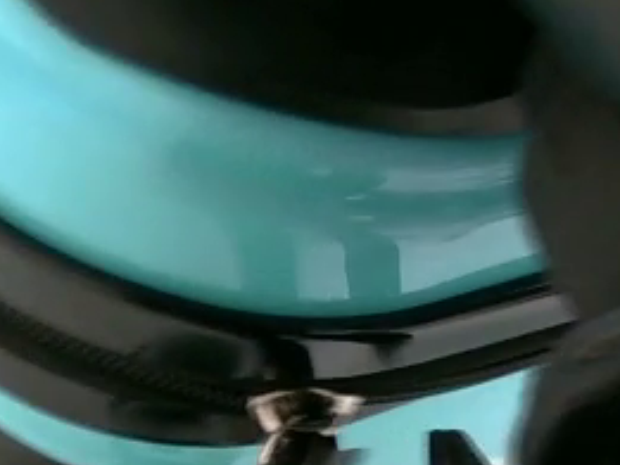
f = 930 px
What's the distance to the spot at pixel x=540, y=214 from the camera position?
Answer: About 79 millimeters
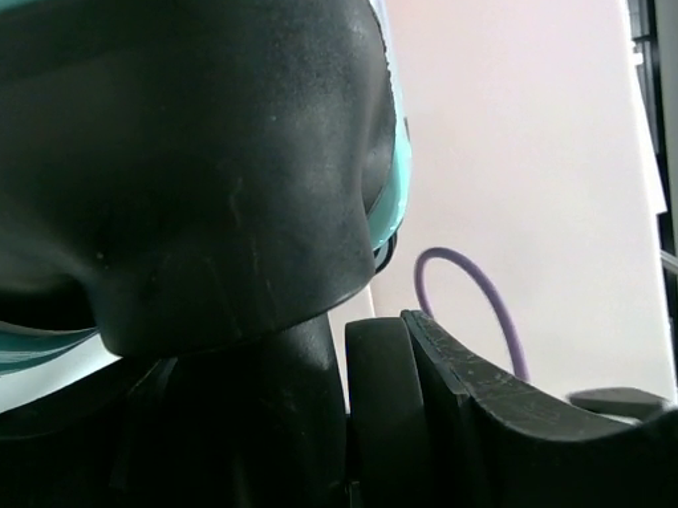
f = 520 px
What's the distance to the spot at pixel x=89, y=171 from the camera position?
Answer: About 70 millimeters
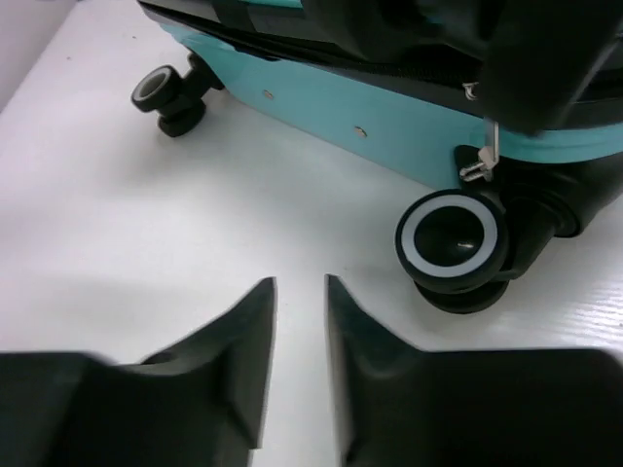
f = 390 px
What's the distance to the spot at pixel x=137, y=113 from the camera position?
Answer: About 445 millimeters
